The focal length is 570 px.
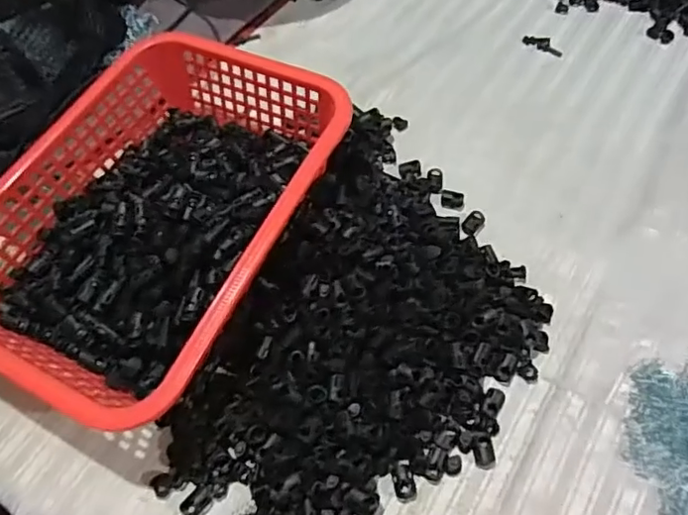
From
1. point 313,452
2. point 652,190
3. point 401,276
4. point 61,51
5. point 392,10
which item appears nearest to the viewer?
point 313,452

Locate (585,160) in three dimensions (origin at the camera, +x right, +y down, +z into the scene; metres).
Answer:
(0.218, -0.088, 0.507)

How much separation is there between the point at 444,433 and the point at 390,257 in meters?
0.127

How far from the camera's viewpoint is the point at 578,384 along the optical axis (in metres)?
0.411

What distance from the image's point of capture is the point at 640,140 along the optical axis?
51.4 cm

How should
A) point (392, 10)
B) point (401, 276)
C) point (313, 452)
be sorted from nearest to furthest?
point (313, 452), point (401, 276), point (392, 10)

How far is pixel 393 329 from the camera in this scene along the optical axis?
40.8cm

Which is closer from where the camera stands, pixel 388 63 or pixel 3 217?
pixel 3 217

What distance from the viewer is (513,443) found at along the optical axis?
1.320 feet

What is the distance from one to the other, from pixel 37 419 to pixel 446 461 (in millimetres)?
292

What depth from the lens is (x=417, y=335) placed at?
0.411 m

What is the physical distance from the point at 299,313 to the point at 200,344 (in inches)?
3.28

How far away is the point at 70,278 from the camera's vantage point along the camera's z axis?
0.444 m

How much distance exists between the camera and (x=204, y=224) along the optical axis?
0.452 m

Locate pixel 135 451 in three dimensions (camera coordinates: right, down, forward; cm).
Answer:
(-14.4, 13.3, 41.3)

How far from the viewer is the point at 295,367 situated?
15.97 inches

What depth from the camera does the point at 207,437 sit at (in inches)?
15.86

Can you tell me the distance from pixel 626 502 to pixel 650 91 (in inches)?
14.90

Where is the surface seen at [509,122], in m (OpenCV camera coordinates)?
(0.159, -0.131, 0.538)

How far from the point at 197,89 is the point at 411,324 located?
0.303 metres

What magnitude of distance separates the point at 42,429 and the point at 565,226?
0.433 m

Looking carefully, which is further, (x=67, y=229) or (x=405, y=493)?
(x=67, y=229)

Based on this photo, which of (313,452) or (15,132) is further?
(15,132)
